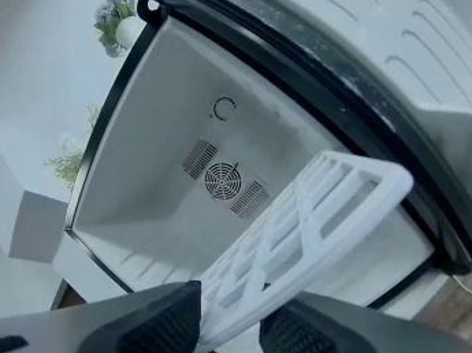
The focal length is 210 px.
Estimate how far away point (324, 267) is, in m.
0.073
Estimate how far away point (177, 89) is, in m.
0.282
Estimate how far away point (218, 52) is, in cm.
18.3
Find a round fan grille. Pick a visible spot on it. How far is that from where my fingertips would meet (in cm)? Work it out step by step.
Where the fingertips would meet: at (214, 283), depth ≈ 10.7 cm
Round fan grille: at (222, 179), depth ≈ 43.2 cm
Ahead = object depth − fingertip depth = 43.2 − 10.7 = 32.5 cm
Right of the fingertips ≈ -0.4 cm
Down from the fingertips ≈ -6.8 cm
Distance = √(ahead² + right² + down²) = √(32.5² + (-0.4)² + (-6.8)²) = 33.2 cm
